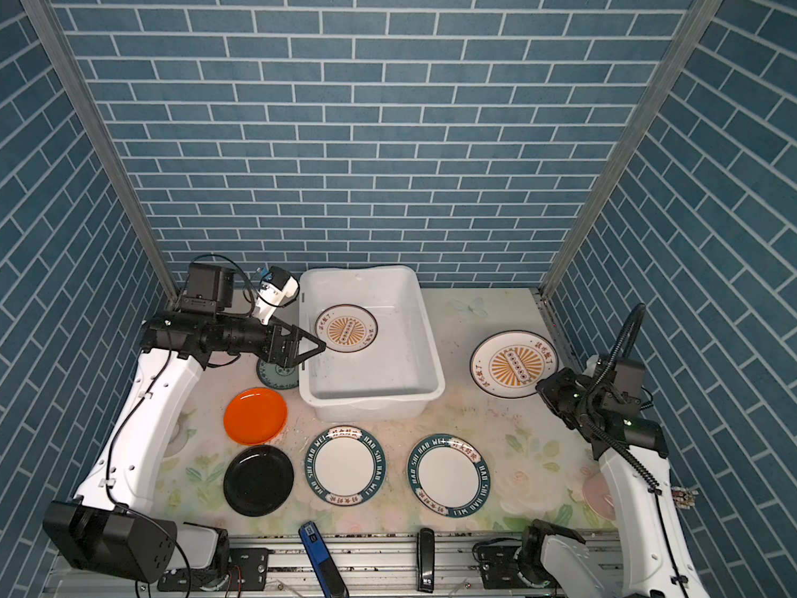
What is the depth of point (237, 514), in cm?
82.2
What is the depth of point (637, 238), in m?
0.896
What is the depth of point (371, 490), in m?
0.839
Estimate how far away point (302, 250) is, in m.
1.149
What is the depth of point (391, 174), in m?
0.973
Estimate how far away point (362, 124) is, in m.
0.882
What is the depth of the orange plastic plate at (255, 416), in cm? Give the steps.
Real size ≈ 15.7 cm
Opposite edges: (223, 416), (287, 416)
Size in pixels = 287 - 223 = 64 px
Focal length ≈ 390 px
Distance from the camera = focal length · real size / size in pixels = 390 · 15.7 / 64 = 95.7 cm
